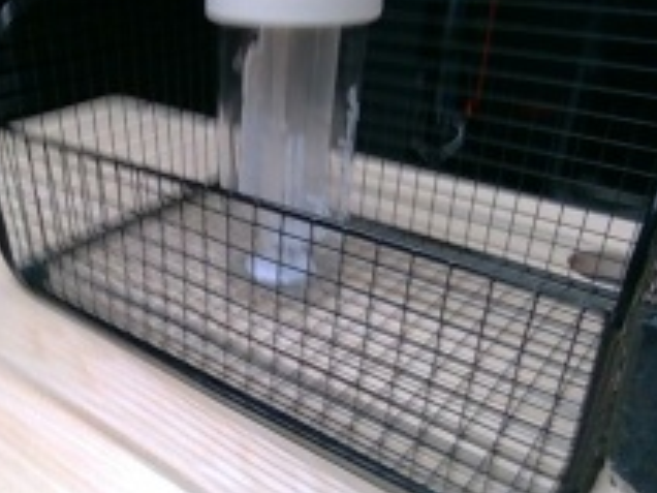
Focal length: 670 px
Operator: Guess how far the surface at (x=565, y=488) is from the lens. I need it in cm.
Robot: I'd say 22.6 centimetres.
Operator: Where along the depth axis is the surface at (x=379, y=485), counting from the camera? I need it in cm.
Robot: 27.4 centimetres, roughly.
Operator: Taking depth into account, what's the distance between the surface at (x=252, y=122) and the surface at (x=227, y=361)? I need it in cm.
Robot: 12.0 centimetres
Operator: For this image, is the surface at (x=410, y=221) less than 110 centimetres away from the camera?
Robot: yes
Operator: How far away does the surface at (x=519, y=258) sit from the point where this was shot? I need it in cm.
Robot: It's about 46.2 centimetres away.
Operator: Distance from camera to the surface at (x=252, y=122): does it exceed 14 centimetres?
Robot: yes
